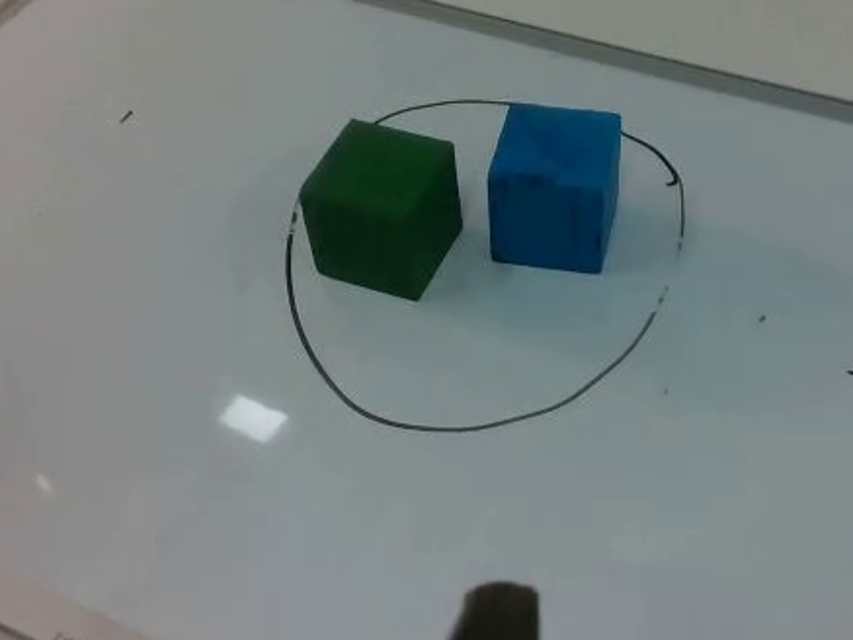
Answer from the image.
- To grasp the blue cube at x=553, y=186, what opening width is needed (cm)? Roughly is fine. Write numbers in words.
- five centimetres
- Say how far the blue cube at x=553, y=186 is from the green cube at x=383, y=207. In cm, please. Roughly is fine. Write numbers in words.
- seven centimetres
